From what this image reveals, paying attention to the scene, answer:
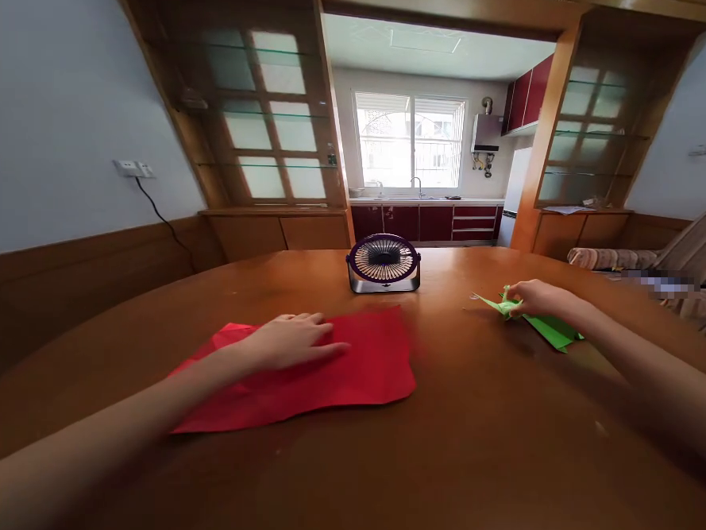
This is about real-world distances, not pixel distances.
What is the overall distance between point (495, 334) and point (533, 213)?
72.28 inches

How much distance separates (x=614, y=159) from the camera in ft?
5.048

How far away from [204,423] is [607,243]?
8.053 ft

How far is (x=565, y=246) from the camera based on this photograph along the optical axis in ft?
5.198

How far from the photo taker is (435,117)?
3.985m

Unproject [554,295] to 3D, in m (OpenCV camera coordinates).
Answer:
(0.267, 0.055, 0.280)

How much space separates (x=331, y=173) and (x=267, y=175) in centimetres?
50.7

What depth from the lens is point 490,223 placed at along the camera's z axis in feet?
9.979

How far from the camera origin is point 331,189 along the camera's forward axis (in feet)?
6.442

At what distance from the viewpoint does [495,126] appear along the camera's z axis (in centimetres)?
288.6

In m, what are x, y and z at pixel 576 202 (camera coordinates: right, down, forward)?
(1.875, -0.729, 1.728)

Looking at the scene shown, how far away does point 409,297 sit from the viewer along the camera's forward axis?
0.554 meters

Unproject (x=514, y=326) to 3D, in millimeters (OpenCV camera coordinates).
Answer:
(284, 150, 393)

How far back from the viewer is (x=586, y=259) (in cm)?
123.2

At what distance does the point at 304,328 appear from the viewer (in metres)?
0.359
